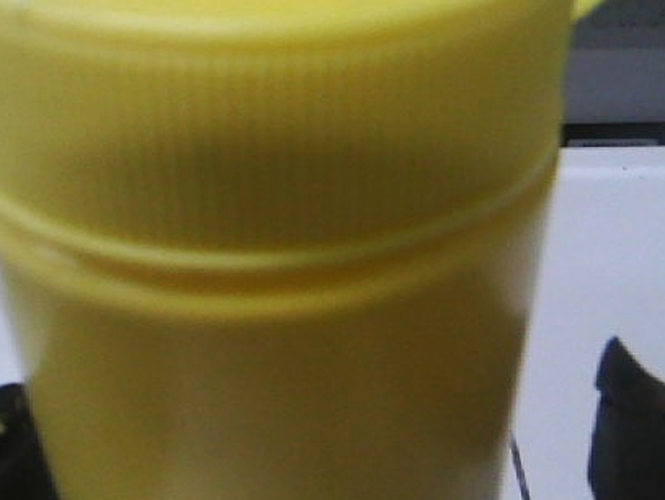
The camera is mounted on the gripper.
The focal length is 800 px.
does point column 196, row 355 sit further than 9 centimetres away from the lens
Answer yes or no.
No

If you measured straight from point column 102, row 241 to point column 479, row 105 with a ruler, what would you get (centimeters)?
3.5 centimetres

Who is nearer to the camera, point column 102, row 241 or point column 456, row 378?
Point column 102, row 241

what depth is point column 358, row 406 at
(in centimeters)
7.8 centimetres

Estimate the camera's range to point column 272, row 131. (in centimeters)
6.0 centimetres

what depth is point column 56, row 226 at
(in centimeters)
6.8 centimetres

